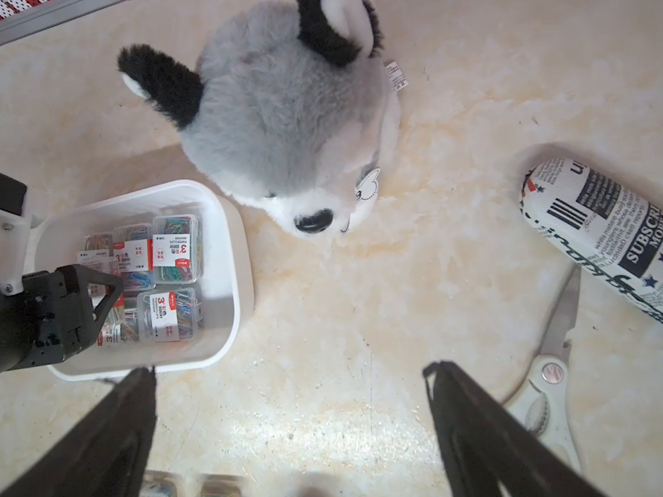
Q1. How should I move — left/right, up/down — so the gripper aims at the plush dog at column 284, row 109? Answer in centimetres. Return JSON. Use signs: + is right and down.
A1. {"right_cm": -0.4, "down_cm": -5.6}

Q2. How far forward must the end effector still travel before its fingertips come level with the plush dog? Answer in centimetres. Return JSON.
A2. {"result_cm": 8.2}

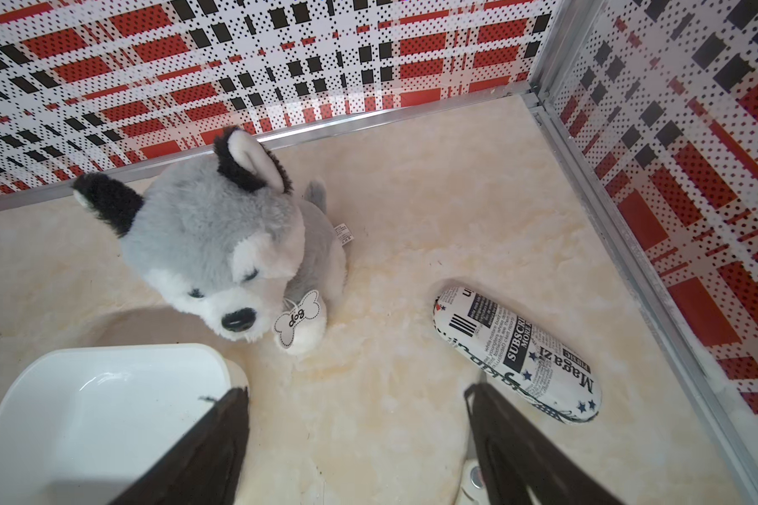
Q3. How should I move — left/right, up/down — so the gripper aims at the plush dog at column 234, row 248? Answer in centimetres. Return JSON. Count right and down as positive.
A3. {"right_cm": -7.3, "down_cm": -1.4}

Q4. How far forward must the end effector still travel before its fingertips come level with the plush dog? Answer in centimetres. Return JSON.
A4. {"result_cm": 8.6}

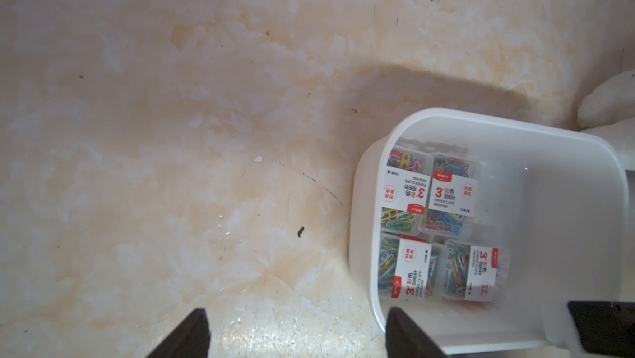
Q5. How far forward must the end effector still travel before its fingertips come level with the shallow white plastic storage box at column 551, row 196? Answer in centimetres. Return JSON.
A5. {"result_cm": 16.6}

